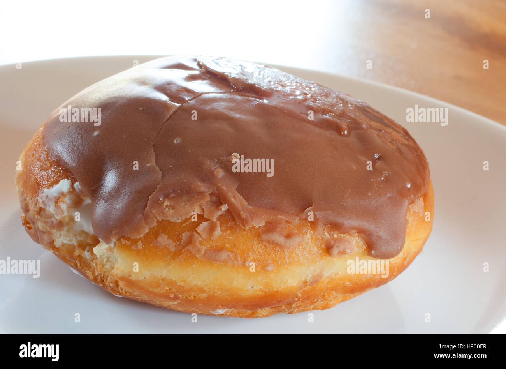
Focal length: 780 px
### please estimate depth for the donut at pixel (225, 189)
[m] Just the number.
0.166

